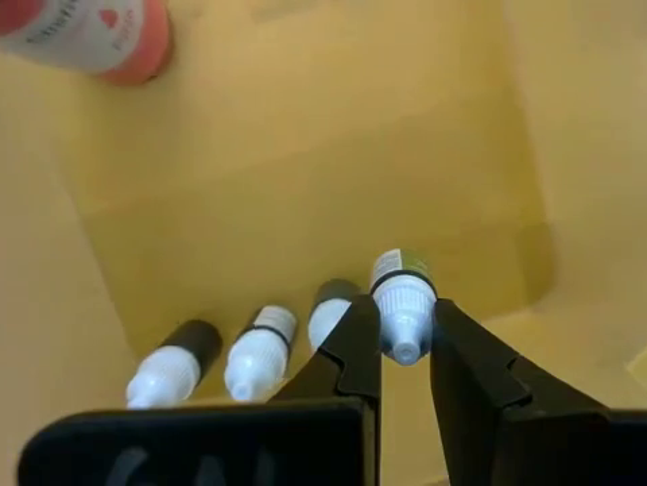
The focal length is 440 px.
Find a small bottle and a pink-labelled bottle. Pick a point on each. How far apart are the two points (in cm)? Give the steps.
Small bottle: at (174, 369), depth ~ 12.7 cm
Pink-labelled bottle: at (101, 38), depth ~ 11.0 cm
Offset in the image plane ~ 8.9 cm
Depth offset = 12.7 - 11.0 = 1.7 cm
Total distance = sqrt(offset in the image plane**2 + depth offset**2) = sqrt(8.9**2 + 1.7**2) = 9.1 cm
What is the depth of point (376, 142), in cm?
15.7
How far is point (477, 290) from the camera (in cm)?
16.8
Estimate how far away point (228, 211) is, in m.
0.158
